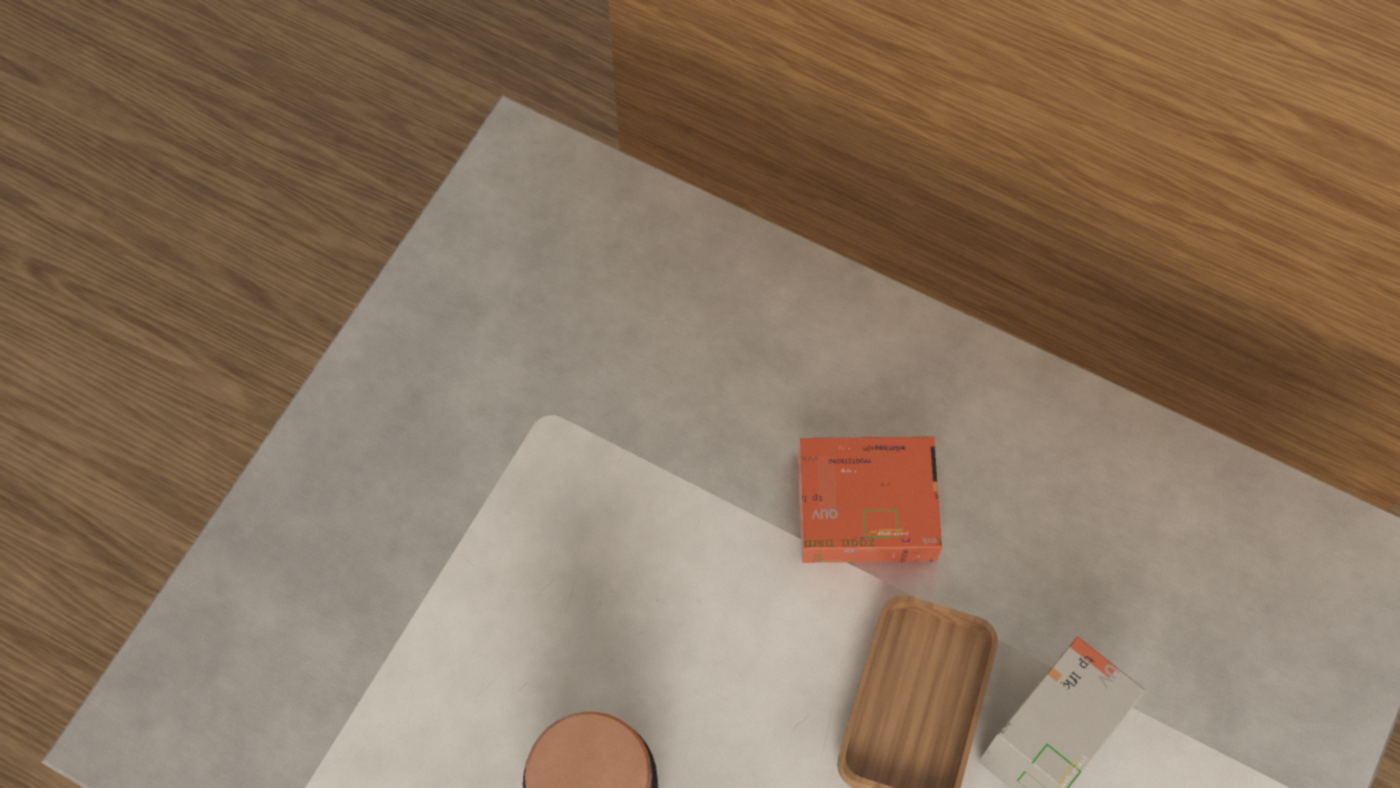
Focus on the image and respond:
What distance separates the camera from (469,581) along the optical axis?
1.106 meters

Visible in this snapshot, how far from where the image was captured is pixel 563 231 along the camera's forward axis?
120.7 cm

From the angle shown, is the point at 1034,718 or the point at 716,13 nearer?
the point at 1034,718

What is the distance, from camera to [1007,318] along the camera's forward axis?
1.506 meters

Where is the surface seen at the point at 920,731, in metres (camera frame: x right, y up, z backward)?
(0.133, -0.204, -1.065)

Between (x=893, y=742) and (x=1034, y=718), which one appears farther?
(x=893, y=742)

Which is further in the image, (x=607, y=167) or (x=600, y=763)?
(x=607, y=167)

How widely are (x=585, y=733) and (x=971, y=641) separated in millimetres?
285

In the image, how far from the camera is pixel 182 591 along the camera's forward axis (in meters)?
1.103

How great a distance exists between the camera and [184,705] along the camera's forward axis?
1.074 m

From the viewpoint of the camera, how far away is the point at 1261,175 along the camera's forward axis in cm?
117.3

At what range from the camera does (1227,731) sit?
1069mm

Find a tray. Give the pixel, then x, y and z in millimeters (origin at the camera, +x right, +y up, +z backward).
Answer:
(918,697), at (133, -185, -1073)

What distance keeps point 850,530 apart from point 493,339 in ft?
0.898

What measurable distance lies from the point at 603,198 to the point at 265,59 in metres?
1.208

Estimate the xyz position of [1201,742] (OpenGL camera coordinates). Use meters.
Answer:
(0.304, -0.211, -1.066)

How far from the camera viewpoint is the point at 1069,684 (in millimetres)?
1005

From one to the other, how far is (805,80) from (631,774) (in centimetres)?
63.2
